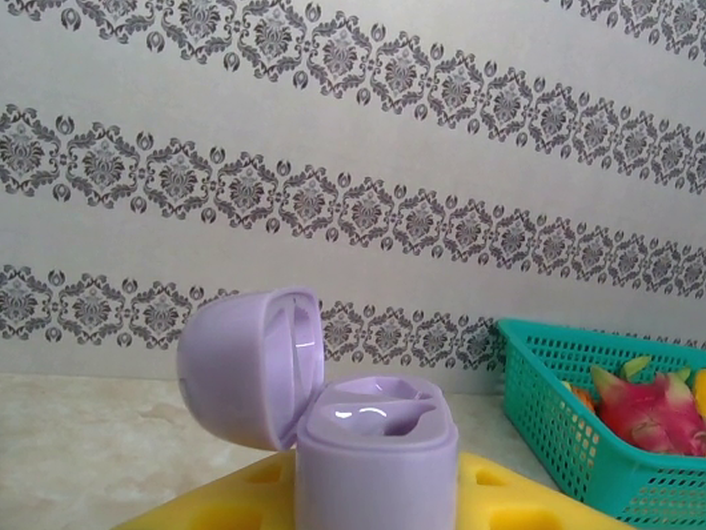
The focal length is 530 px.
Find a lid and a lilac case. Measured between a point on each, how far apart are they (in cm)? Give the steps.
Lid: at (252, 348), depth ≈ 6.5 cm
Lilac case: at (373, 440), depth ≈ 6.1 cm
Gap across the image ≈ 1.8 cm
Depth gap = 6.5 − 6.1 = 0.4 cm
Distance = √(gap across the image² + depth gap²) = √(1.8² + 0.4²) = 1.8 cm
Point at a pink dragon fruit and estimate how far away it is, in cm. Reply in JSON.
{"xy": [654, 414], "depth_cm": 52.0}
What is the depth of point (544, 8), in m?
0.503
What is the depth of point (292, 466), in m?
0.084
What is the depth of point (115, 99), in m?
0.423
